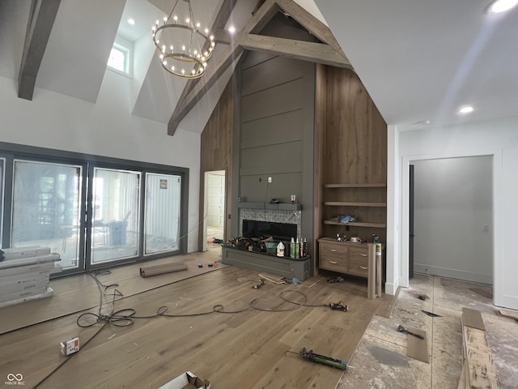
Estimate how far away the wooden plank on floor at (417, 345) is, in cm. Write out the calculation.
Endpoints: (417, 328), (417, 360)
Actual span ≈ 32.6 cm
Span in pixels = 360 - 328 = 32 px
Focal length ≈ 240 px
Distance = focal length * actual span / span in pixels = 240 * 32.6 / 32 = 244.5 cm
